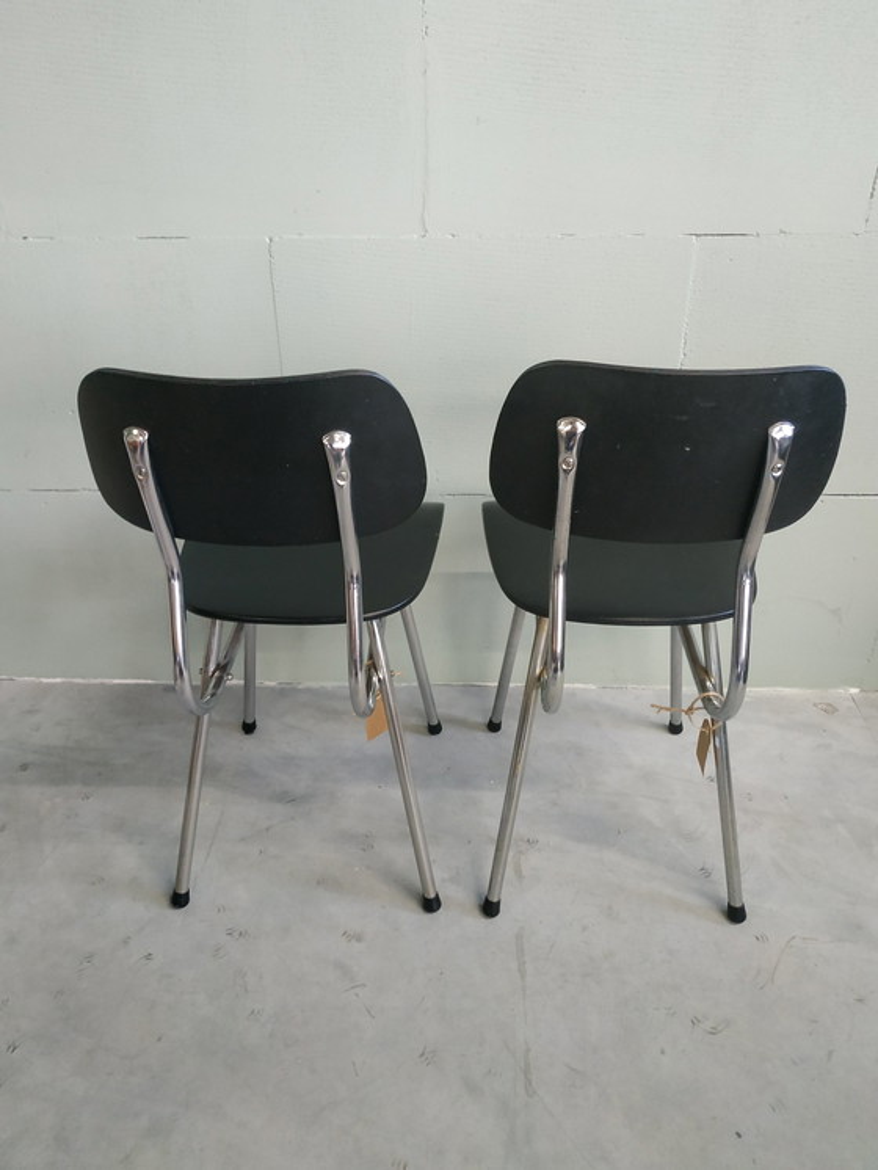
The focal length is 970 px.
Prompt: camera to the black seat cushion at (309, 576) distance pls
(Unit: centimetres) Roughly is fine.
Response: 138 centimetres

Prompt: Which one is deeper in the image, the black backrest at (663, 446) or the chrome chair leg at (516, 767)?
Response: the chrome chair leg

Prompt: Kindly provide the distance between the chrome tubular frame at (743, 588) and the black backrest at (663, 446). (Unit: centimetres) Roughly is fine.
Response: 23 centimetres

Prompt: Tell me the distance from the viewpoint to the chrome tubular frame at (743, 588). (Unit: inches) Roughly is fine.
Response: 47 inches

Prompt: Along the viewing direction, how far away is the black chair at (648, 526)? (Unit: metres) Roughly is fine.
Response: 1.15 metres

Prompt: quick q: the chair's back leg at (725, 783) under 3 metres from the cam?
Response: yep

